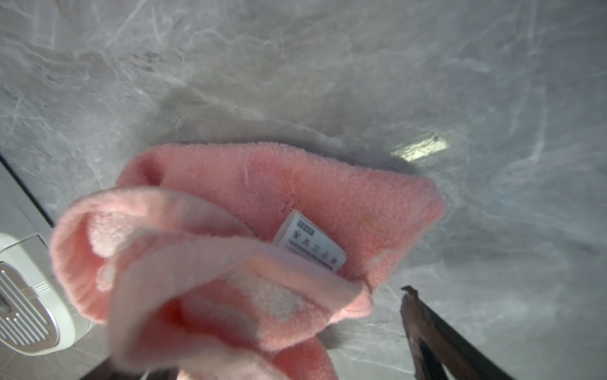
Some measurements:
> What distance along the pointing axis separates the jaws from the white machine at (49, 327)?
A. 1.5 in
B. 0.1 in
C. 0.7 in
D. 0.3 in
A.
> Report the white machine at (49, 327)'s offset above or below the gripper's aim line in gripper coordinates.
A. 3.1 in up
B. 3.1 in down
B.
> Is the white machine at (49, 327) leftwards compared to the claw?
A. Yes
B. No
A.
